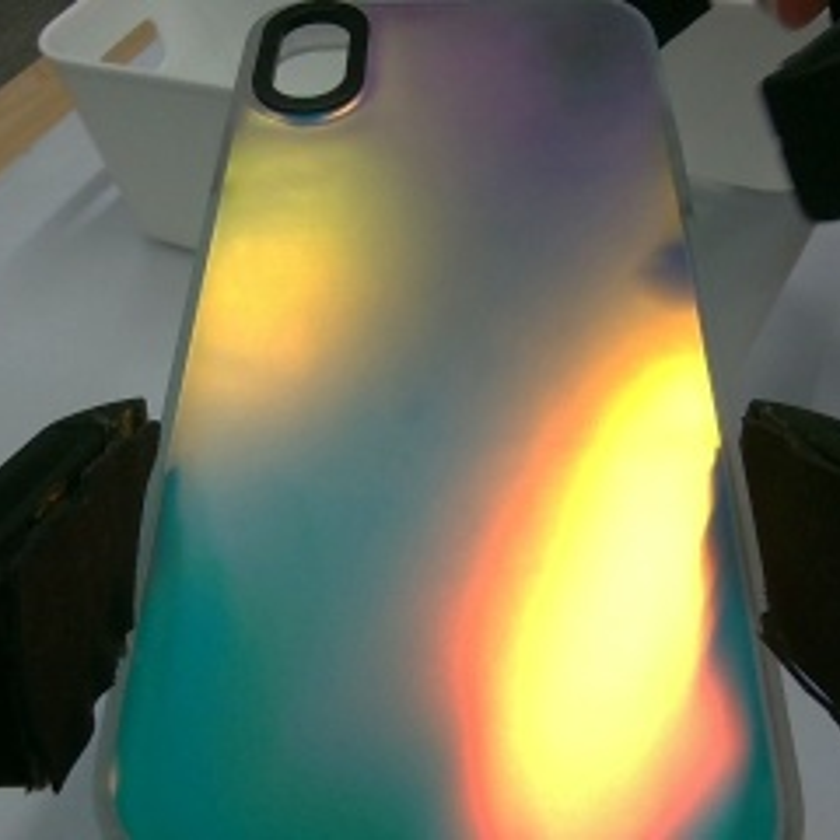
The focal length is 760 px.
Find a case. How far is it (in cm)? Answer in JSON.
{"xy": [453, 456], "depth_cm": 8.2}
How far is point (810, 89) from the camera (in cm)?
9.0
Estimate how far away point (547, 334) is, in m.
0.09
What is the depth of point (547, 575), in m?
0.08
